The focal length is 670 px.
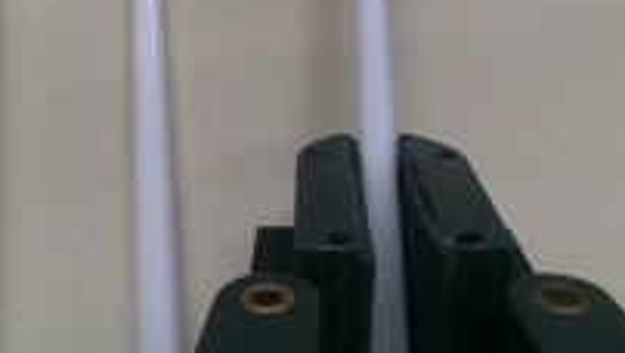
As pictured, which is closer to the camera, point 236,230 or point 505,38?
point 236,230

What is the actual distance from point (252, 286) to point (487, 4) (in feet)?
0.310

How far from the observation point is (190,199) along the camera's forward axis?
11.6 centimetres

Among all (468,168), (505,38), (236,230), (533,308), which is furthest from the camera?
(505,38)

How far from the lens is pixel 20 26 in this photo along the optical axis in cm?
13.1

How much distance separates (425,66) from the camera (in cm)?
13.2

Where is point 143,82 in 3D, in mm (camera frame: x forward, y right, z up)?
(125, -32, 18)

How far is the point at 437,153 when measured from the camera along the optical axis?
0.095 metres

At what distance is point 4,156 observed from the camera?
11.7 cm

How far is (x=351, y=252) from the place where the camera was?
75mm

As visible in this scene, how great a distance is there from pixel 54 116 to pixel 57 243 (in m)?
0.025

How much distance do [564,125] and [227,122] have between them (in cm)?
6.4

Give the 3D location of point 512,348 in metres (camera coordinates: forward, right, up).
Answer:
(0.069, 0.020, -0.018)

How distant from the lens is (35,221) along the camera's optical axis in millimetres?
112

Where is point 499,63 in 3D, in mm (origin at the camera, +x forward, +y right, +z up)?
(134, 37, 23)

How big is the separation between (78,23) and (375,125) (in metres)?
0.068

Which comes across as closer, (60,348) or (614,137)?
(60,348)

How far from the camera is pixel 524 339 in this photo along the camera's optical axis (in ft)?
0.218

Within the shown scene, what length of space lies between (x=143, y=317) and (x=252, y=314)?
4.2 centimetres

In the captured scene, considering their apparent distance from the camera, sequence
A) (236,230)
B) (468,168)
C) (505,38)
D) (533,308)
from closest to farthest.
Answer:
(533,308)
(468,168)
(236,230)
(505,38)

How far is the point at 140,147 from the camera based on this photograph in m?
0.119

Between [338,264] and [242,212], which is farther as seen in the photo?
[242,212]
